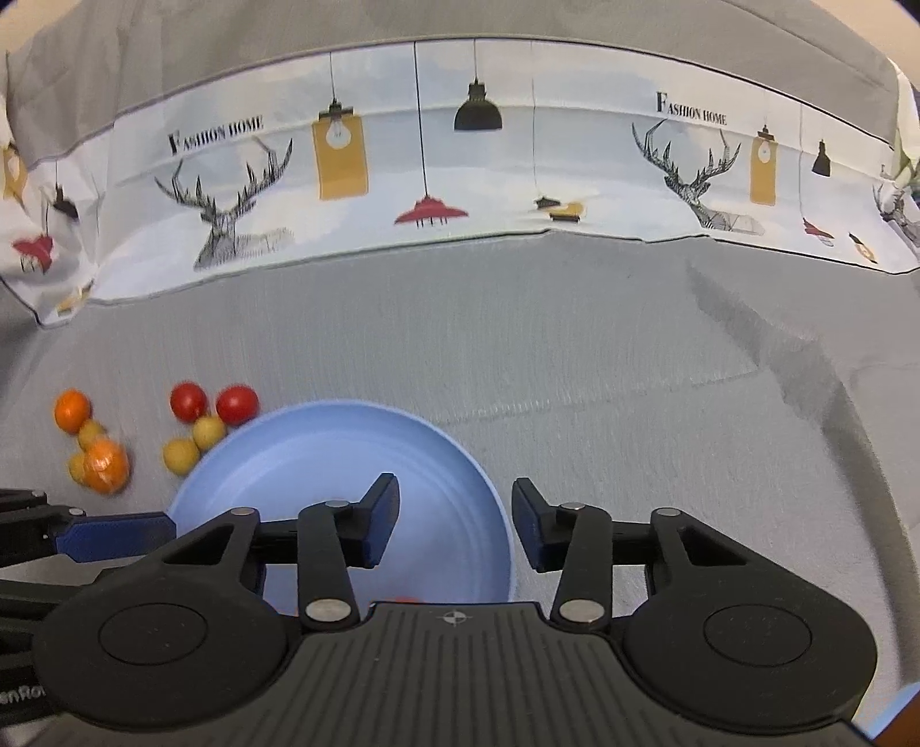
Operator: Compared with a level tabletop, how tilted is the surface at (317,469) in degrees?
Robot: about 4 degrees
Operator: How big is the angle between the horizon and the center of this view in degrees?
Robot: about 51 degrees
